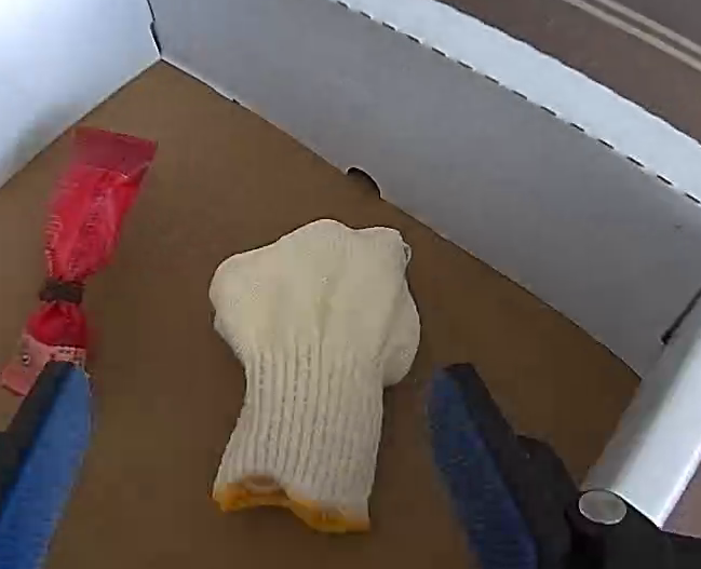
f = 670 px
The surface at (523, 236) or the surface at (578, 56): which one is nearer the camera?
Should be the surface at (523, 236).
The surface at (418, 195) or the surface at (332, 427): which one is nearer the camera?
Should be the surface at (332, 427).
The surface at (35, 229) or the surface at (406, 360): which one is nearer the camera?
Should be the surface at (406, 360).
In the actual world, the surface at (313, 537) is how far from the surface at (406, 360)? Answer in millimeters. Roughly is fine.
roughly 70 millimetres
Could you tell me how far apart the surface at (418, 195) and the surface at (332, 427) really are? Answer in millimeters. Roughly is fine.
My estimate is 98 millimetres.
